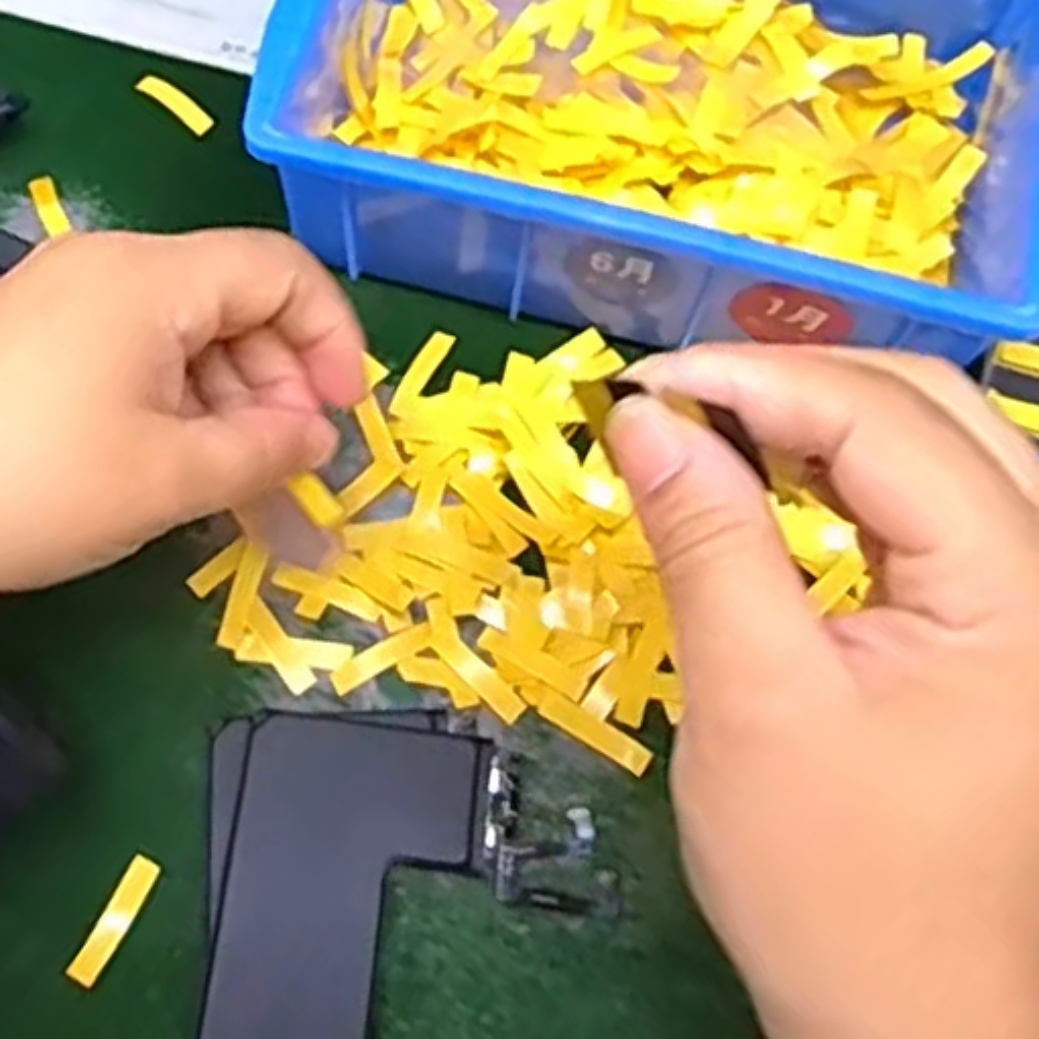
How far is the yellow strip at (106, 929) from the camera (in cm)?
28.3
